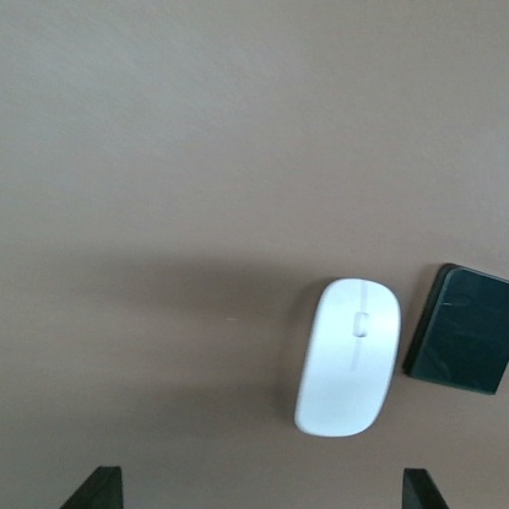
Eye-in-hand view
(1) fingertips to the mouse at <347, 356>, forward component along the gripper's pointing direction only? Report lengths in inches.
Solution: ~6in.
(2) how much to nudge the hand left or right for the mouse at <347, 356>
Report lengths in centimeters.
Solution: 5cm to the right.
